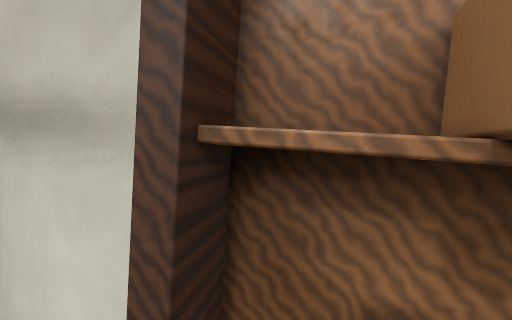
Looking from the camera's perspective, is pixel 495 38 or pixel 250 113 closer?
pixel 495 38

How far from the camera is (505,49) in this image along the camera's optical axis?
26.5 centimetres

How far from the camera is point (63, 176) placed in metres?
0.82

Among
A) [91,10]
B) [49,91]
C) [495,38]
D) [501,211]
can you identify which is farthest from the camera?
[49,91]

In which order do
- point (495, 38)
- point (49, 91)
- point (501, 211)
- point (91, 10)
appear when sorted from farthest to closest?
point (49, 91) → point (91, 10) → point (501, 211) → point (495, 38)

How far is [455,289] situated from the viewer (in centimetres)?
42.7

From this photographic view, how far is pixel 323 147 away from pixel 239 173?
25.0cm

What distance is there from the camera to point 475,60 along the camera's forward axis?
0.32m

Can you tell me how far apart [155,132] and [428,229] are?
19.56 inches

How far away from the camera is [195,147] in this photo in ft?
1.26

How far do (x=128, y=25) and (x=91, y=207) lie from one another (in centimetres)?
58.6

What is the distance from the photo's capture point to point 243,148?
53.4 cm

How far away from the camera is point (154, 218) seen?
0.35m

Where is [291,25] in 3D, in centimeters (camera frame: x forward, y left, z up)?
(49.6, -7.3, 27.8)

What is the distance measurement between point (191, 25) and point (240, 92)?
0.20 m

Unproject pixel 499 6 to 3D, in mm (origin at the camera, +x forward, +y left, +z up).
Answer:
(281, -285, 180)

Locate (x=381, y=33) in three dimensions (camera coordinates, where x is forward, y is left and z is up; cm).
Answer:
(44.9, -23.5, 23.7)

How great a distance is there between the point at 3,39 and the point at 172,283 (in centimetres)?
115.4

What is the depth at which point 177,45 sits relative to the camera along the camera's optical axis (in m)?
0.34

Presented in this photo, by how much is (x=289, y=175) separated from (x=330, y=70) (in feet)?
0.74

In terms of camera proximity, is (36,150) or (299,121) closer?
(299,121)

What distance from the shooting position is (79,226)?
805 millimetres

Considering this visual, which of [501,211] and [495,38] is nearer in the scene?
[495,38]
